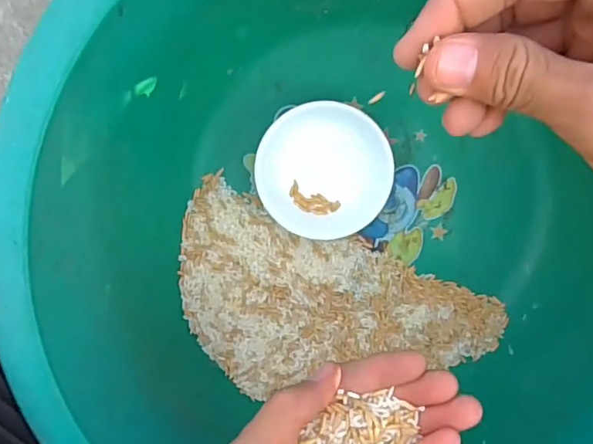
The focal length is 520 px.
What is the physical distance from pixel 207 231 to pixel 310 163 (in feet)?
0.27

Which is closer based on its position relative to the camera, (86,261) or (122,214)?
(86,261)

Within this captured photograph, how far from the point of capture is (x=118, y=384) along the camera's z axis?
0.27 metres

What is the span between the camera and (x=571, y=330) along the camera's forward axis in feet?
1.11

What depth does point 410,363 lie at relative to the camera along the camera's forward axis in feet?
0.78

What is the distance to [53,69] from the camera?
19.2 cm

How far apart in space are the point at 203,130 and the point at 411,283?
17.8 centimetres

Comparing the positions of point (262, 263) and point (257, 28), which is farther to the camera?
point (262, 263)

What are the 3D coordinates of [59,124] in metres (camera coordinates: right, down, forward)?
(-0.093, -0.038, 0.208)

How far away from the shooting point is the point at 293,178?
35.1cm

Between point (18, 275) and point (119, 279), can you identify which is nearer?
point (18, 275)

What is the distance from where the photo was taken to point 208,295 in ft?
1.14

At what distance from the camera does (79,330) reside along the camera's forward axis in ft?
0.82

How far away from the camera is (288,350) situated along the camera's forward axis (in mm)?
359

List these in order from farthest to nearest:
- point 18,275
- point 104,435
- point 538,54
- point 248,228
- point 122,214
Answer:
point 248,228 > point 122,214 > point 104,435 > point 18,275 > point 538,54

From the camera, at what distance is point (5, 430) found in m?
0.22

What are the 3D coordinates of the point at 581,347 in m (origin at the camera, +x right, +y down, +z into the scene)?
(0.184, 0.081, 0.330)

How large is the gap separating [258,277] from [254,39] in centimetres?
15.5

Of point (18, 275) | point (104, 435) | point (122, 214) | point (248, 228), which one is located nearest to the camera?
point (18, 275)

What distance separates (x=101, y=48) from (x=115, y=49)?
0.039ft

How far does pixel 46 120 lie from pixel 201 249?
0.17m

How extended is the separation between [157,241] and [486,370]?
0.779ft

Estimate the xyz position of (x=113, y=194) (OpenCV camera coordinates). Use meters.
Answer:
(-0.095, -0.015, 0.276)
